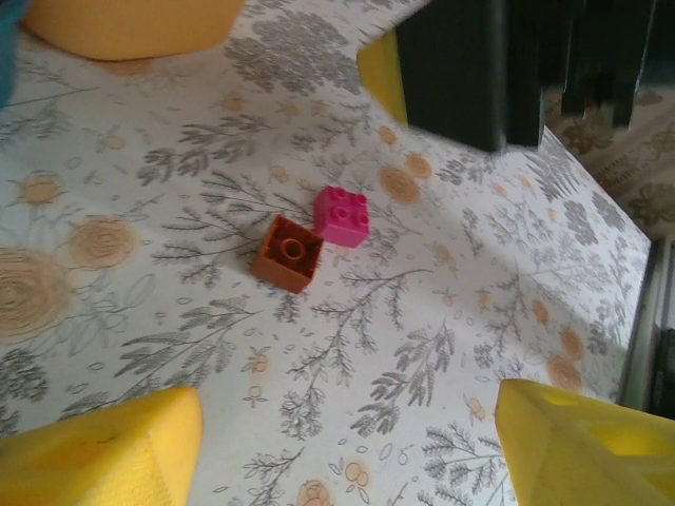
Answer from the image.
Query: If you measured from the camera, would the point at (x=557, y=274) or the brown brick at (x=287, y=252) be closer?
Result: The brown brick at (x=287, y=252).
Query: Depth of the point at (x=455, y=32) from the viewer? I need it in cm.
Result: 12.5cm.
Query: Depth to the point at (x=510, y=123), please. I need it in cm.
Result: 13.9cm.
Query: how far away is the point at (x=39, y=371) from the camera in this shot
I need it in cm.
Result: 16.4cm.
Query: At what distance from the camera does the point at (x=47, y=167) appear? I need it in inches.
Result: 8.1in.
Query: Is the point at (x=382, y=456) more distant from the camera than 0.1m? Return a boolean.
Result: True
